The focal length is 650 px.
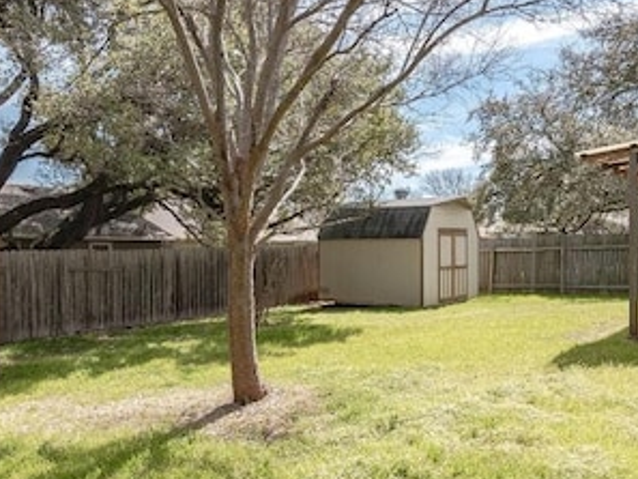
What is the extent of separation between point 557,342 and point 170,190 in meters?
7.10

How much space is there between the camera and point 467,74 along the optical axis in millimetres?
6239

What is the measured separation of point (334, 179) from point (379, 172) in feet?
6.83

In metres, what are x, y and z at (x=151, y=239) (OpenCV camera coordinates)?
(-4.59, 0.01, 19.24)

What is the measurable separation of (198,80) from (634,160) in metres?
5.38

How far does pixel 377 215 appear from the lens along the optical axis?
15899mm

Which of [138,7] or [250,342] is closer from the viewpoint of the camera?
[250,342]

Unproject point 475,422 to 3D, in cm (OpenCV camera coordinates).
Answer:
(111, 128, 448)

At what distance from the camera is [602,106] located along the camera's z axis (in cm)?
1779

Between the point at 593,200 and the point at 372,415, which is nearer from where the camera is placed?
the point at 372,415

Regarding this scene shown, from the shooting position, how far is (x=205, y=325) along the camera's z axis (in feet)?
40.5

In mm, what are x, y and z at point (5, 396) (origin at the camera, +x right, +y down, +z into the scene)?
(-2991, 1528, 6816)

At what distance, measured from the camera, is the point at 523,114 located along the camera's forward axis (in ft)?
58.5

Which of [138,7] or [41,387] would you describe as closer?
[41,387]

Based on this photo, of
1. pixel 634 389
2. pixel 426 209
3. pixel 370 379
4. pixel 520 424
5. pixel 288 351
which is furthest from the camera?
pixel 426 209

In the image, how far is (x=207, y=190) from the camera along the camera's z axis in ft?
38.5

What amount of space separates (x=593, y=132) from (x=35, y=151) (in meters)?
13.3

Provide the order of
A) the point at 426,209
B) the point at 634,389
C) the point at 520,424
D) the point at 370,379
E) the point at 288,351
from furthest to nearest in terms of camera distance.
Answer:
the point at 426,209
the point at 288,351
the point at 370,379
the point at 634,389
the point at 520,424

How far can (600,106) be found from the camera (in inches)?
701

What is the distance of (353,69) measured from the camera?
774cm

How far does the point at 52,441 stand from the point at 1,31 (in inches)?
306

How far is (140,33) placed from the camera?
1071cm

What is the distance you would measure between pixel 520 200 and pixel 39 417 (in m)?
14.8
